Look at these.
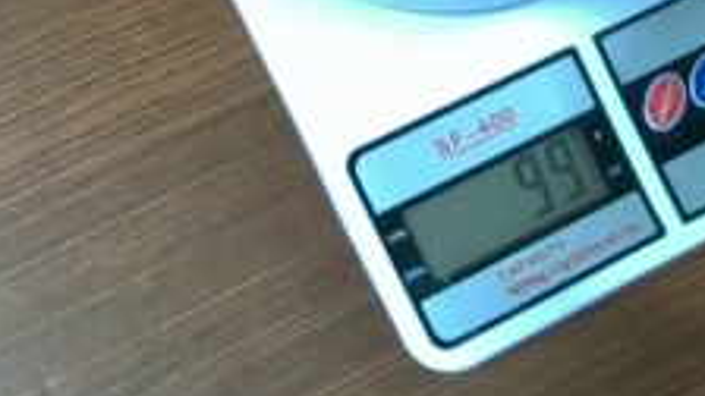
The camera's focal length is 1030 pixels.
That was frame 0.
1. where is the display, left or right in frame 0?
Right
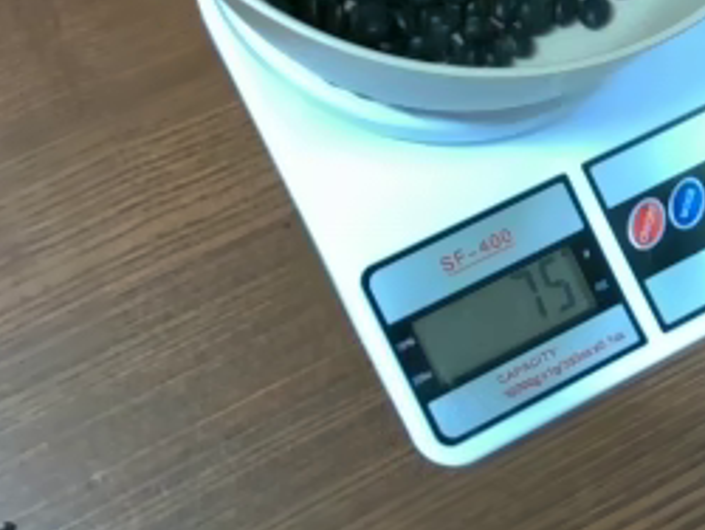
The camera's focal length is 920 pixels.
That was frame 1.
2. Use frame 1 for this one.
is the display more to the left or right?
Right
